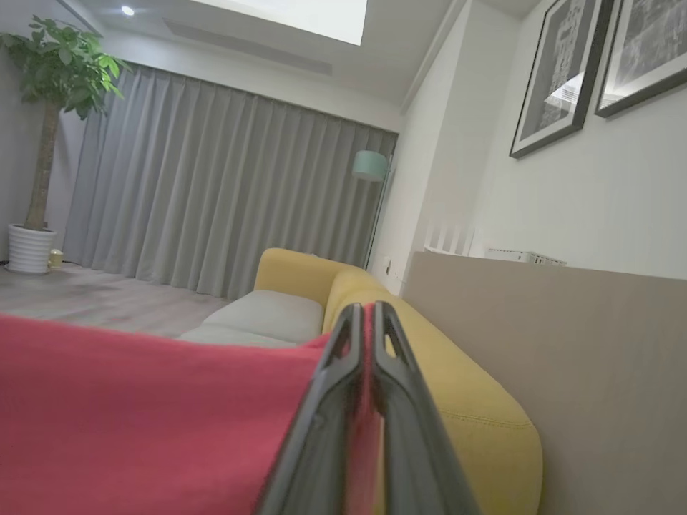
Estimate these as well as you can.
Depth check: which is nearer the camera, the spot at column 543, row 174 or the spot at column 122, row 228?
the spot at column 543, row 174
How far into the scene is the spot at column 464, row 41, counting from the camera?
1.80 m
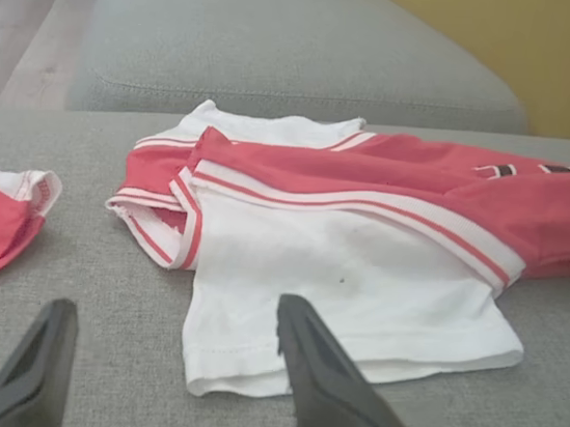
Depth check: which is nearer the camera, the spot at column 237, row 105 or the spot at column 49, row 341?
the spot at column 49, row 341
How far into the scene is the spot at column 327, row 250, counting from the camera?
0.23 m
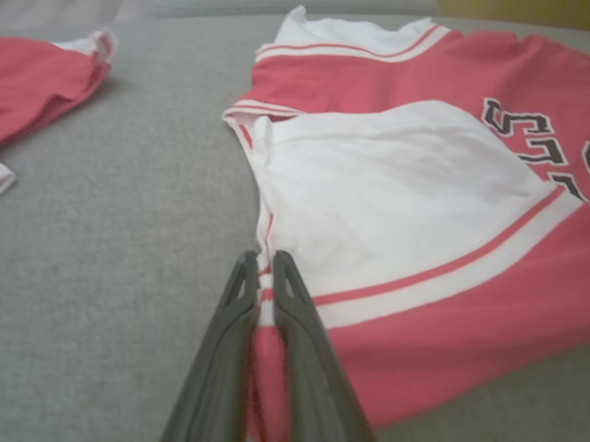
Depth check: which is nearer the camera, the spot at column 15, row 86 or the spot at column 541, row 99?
the spot at column 15, row 86
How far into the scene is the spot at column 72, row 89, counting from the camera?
0.18 m
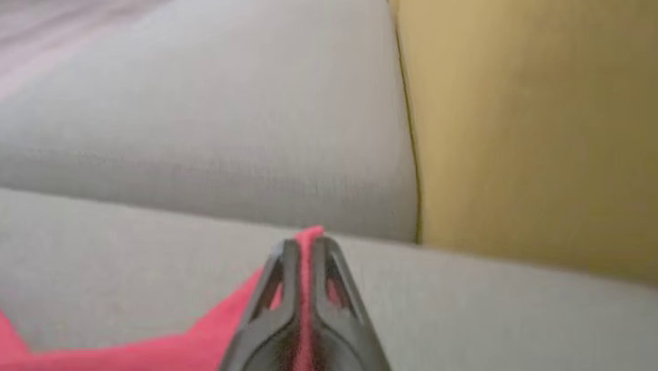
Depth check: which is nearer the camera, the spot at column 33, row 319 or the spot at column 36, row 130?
the spot at column 33, row 319
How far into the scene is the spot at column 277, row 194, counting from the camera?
0.48 m
